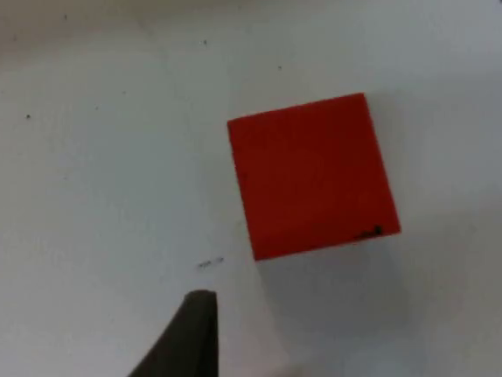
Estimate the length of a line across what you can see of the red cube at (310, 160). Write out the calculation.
True size: about 4.8 cm
Endpoints: (299, 104), (327, 246)
Size in the image = sqrt((327 - 299)^2 + (246 - 104)^2) = 145 px
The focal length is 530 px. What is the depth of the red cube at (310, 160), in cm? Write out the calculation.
Depth = focal length * true size / size in the image = 530 * 4.8 / 145 = 17.5 cm
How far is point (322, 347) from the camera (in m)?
0.22
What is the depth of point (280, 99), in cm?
23.3
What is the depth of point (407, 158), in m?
0.23
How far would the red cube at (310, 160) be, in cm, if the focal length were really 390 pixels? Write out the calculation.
Depth = focal length * true size / size in the image = 390 * 4.8 / 145 = 12.9 cm
